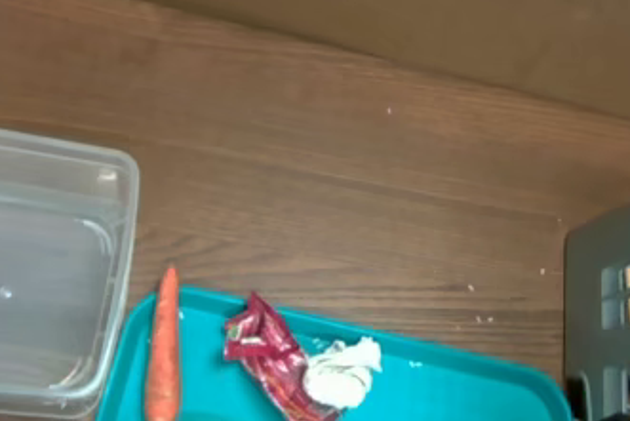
(1) Which direction, left or right from the camera's perspective, does the carrot near [162, 391] travel if someone pushes it directly toward the red wrapper near [263, 343]?
Solution: Right
(2) If you stood behind the camera looking the way it points, which hand would be on the side of the carrot near [162, 391]: left or right?
Solution: Left
